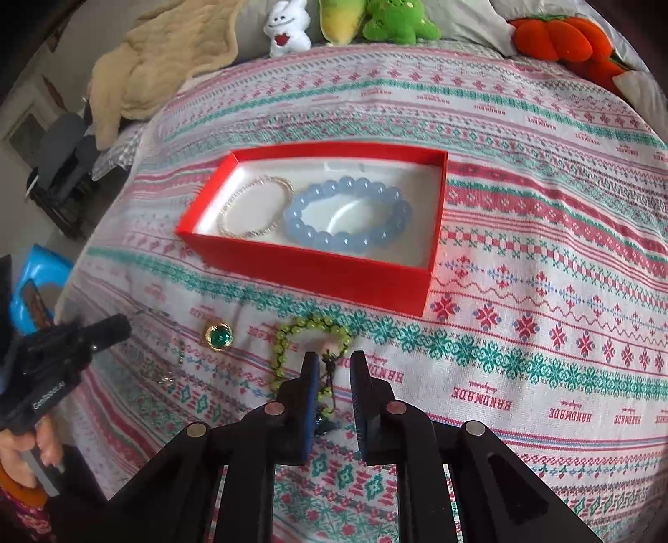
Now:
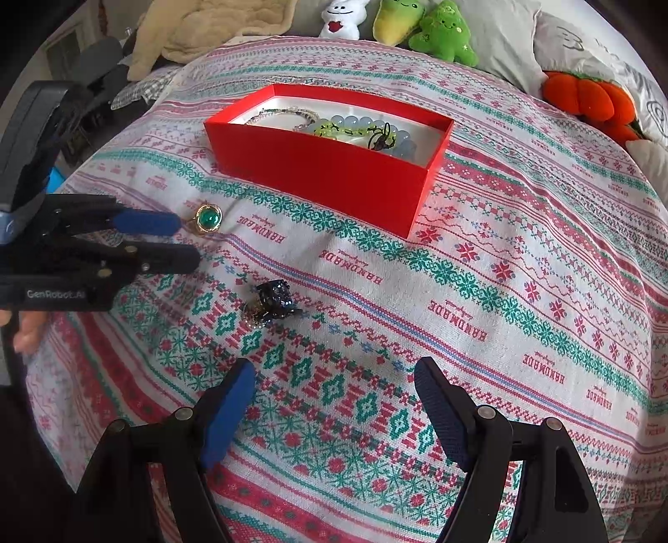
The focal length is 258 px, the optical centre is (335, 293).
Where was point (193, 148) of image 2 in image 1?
[177, 242]
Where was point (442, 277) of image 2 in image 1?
[464, 357]
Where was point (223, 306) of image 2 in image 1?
hidden
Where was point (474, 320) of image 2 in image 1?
[498, 392]
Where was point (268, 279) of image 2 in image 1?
hidden
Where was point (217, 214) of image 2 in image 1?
[226, 332]
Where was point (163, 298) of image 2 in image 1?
[205, 420]
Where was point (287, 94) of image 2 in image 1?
[252, 159]
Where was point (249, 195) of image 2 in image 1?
[249, 299]
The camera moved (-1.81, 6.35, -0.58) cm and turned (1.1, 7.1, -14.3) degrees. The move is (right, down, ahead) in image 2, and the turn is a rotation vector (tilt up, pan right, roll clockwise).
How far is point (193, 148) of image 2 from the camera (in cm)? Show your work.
Same point in image 1: (177, 242)
Lens distortion: too large to triangulate
Depth by eye ≈ 20.6 cm
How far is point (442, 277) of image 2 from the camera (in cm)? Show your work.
Same point in image 1: (464, 357)
Lens distortion: too large to triangulate
Depth by eye ≈ 14.4 cm
